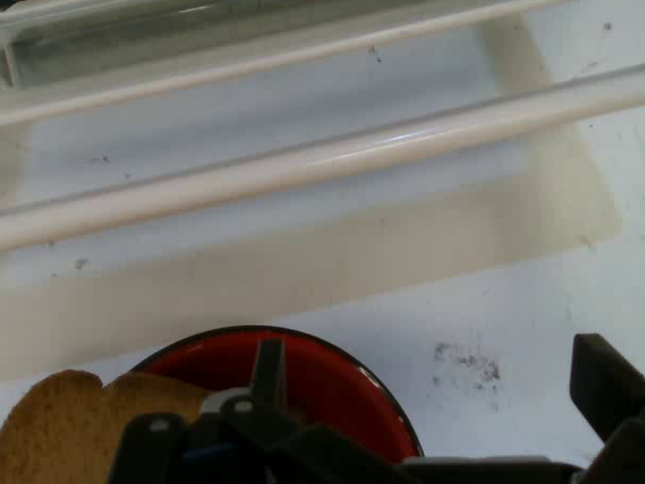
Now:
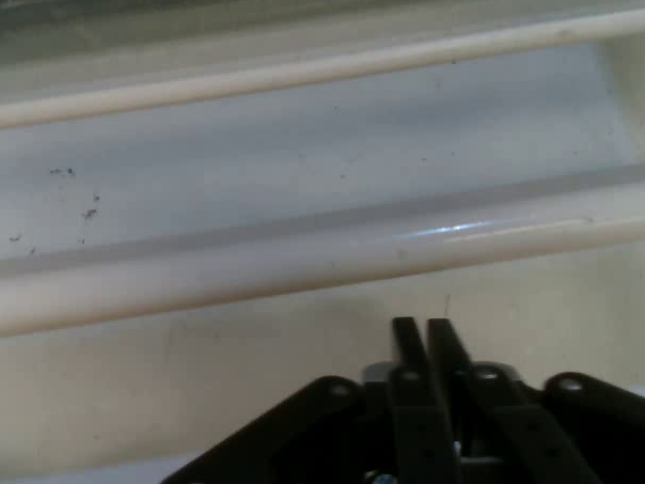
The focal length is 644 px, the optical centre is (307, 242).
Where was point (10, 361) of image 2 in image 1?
[78, 289]
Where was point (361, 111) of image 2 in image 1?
[316, 97]
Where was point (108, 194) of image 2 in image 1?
[133, 171]
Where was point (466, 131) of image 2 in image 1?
[393, 106]
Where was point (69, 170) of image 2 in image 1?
[102, 156]
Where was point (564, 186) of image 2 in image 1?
[425, 117]
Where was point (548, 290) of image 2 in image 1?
[453, 208]
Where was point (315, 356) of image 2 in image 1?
[295, 266]
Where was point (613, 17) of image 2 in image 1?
[436, 19]
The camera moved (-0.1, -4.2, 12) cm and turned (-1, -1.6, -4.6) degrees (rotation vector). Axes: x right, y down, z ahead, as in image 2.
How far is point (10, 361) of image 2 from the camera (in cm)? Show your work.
Same point in image 1: (78, 289)
Lens distortion: small
Corrected for the turn = (78, 289) rotated by (1, 1.6, 4.6) degrees = (96, 260)
Parallax in y = 260 - 361 = -101 px
Pixels from centre = 260 - 242 = 18 px
Depth = (focal length * move down - pixels from centre * move ahead) / parallax = (644 * (-4.2) - 18 * 12) / (-101) = (-2704.8 - 216) / (-101) = -2920.8 / (-101) = 28.9 cm
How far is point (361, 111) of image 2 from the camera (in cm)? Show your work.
Same point in image 1: (316, 97)
Lens distortion: small
Corrected for the turn = (316, 97) rotated by (1, 1.6, 4.6) degrees = (346, 87)
Parallax in y = 87 - 111 = -24 px
Pixels from centre = 87 - 242 = -155 px
Depth = (focal length * move down - pixels from centre * move ahead) / parallax = (644 * (-4.2) - (-155) * 12) / (-24) = (-2704.8 - (-1860)) / (-24) = -844.8 / (-24) = 35.2 cm
